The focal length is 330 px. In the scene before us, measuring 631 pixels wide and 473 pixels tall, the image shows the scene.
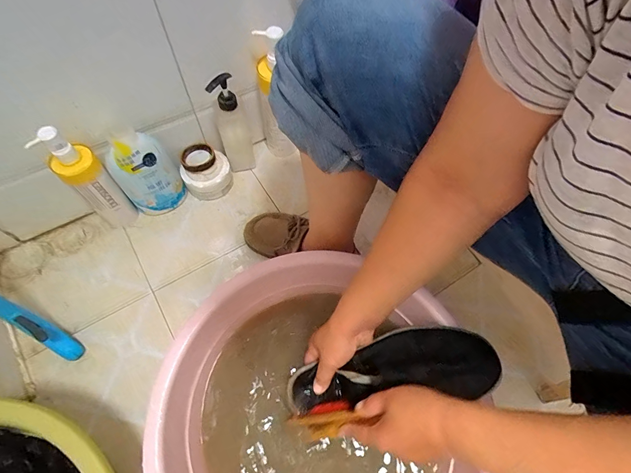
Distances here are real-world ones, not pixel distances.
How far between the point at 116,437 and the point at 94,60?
57.1 centimetres

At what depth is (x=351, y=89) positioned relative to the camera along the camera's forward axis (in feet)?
0.998

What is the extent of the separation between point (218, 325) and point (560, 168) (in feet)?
1.389

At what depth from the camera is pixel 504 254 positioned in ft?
1.293

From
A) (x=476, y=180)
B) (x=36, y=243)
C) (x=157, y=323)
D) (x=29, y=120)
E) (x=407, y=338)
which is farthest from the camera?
(x=36, y=243)

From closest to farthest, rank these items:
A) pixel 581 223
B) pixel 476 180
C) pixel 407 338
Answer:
pixel 581 223 < pixel 476 180 < pixel 407 338

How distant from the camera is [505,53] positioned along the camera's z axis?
0.695 feet

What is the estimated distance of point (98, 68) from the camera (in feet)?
1.491

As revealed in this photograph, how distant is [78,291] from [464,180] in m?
0.707

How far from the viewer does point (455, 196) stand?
29.9cm

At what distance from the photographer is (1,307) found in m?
0.503

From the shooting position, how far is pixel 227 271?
69.1 centimetres

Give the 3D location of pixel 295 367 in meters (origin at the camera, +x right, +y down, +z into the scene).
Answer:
(-0.033, 0.212, 0.526)

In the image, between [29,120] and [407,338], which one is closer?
[407,338]

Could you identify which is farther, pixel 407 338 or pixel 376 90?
pixel 407 338

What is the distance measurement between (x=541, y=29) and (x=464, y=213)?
0.151m

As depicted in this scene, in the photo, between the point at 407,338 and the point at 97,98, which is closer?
the point at 407,338

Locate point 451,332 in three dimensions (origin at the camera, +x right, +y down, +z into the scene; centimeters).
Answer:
(18.1, 12.9, 43.4)

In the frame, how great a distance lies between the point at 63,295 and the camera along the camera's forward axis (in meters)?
0.636

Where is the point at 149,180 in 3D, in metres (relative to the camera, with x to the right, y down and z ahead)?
(-0.319, -0.108, 0.641)

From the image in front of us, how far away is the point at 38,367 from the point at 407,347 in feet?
2.074

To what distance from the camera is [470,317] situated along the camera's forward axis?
2.086ft

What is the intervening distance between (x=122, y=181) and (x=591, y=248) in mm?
681
